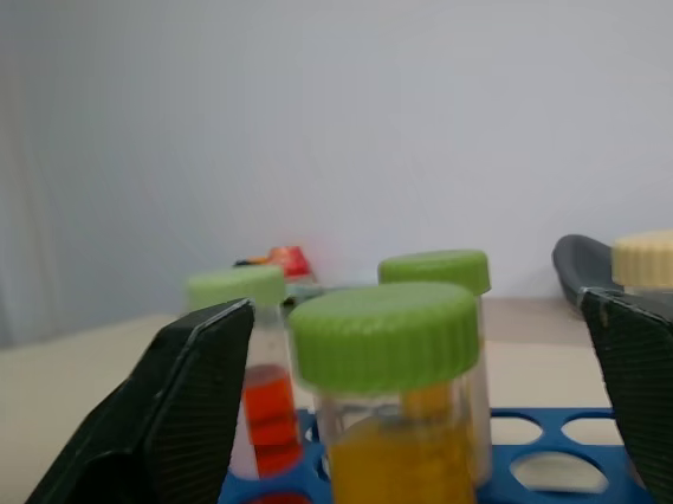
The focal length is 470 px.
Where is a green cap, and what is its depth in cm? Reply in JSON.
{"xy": [390, 337], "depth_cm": 7.4}
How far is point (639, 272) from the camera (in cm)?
12.7
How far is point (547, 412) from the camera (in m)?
0.188
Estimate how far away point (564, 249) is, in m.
0.511
